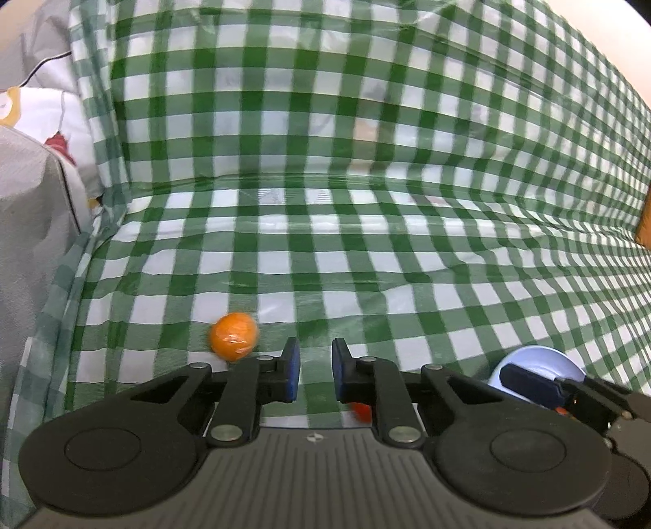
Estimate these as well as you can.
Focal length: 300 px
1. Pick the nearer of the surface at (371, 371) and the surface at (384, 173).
the surface at (371, 371)
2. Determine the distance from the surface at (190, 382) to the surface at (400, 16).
42 cm
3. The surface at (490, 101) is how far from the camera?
35 cm
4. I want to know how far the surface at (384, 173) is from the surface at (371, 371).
36 cm
